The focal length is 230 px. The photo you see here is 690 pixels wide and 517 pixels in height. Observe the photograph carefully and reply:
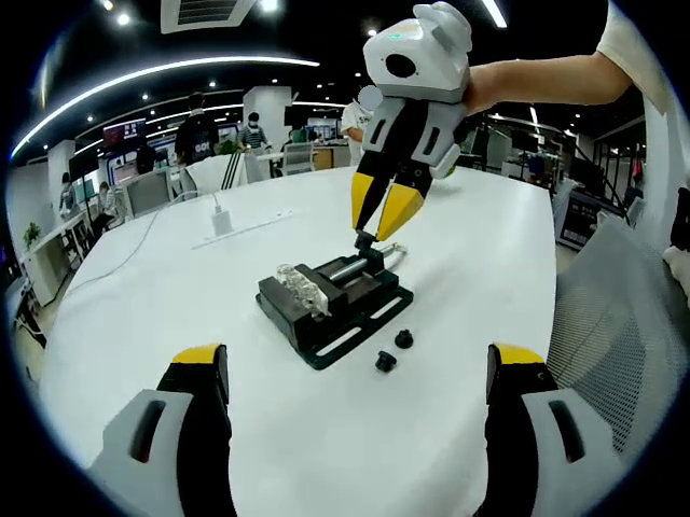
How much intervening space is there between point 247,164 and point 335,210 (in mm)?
808

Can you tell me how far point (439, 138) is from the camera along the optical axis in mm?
148

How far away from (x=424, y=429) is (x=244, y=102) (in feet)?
20.653

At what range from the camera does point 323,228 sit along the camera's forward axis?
1.565 ft

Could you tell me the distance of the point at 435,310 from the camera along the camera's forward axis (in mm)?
253

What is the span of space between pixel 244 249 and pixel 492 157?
18.244 feet

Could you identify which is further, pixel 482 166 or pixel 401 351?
pixel 482 166

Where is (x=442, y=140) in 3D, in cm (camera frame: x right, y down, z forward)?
(6.6, -8.2, 14.7)

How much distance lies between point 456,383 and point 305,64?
589.5 cm

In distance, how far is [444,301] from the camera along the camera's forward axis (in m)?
0.267

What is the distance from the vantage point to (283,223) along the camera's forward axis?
50.8 centimetres

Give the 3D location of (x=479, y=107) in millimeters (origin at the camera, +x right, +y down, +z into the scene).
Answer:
(110, -127, 149)

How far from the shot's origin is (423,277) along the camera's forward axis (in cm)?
31.6

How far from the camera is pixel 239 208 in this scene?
24.80 inches

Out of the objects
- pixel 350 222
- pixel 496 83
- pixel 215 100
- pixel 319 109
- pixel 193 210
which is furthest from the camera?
pixel 319 109

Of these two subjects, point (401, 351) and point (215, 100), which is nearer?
point (401, 351)

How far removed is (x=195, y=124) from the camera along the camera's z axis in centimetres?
169.5

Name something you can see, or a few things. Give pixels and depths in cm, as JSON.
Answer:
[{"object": "vise", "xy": [335, 303], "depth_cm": 21.3}]
